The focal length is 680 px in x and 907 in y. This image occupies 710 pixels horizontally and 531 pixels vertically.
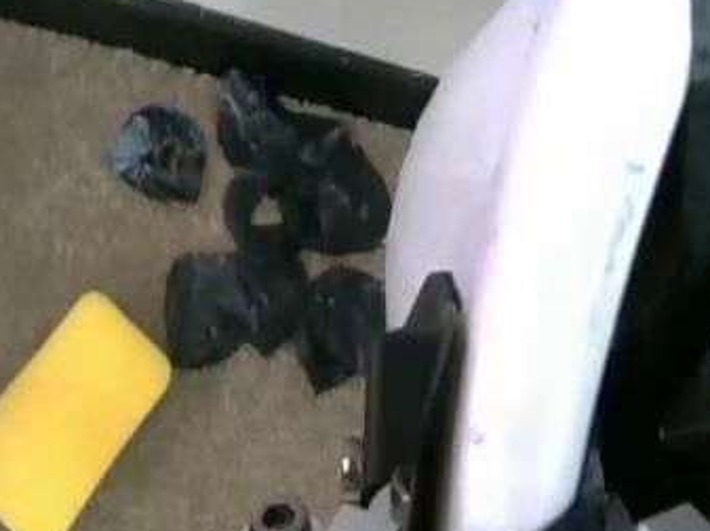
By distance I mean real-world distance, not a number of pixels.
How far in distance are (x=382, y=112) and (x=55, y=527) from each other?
0.327m

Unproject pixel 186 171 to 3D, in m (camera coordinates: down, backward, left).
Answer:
(-0.050, -0.502, 0.120)

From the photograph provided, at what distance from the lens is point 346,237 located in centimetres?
53.0

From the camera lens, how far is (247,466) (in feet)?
1.515

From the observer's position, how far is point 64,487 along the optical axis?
403 millimetres

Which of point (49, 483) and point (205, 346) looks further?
point (205, 346)

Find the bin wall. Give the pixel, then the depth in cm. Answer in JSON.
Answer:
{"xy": [293, 62], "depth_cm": 51.8}

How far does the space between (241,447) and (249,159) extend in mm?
162

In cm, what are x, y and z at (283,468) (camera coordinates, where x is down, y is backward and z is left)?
(10.5, -46.9, 4.9)

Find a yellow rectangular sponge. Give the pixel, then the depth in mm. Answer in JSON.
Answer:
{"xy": [68, 420], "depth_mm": 412}

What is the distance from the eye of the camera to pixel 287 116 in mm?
538

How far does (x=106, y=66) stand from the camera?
0.503m

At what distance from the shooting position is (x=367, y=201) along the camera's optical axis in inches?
21.37

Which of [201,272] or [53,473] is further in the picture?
[201,272]

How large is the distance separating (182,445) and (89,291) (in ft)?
0.307

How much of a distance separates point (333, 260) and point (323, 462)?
0.116 metres

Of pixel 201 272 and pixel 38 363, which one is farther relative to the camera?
pixel 201 272

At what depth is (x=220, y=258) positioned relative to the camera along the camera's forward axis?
492mm

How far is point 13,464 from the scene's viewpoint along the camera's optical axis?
1.300 ft
